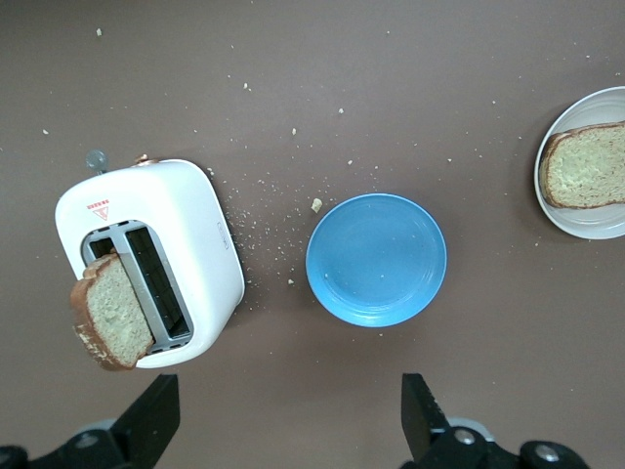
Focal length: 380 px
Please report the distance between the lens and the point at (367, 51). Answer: 487 mm
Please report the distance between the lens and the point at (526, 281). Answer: 560 mm
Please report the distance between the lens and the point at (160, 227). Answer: 384 mm
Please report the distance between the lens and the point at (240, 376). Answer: 609 mm
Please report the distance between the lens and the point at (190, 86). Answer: 501 mm
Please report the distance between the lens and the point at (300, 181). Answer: 530 mm
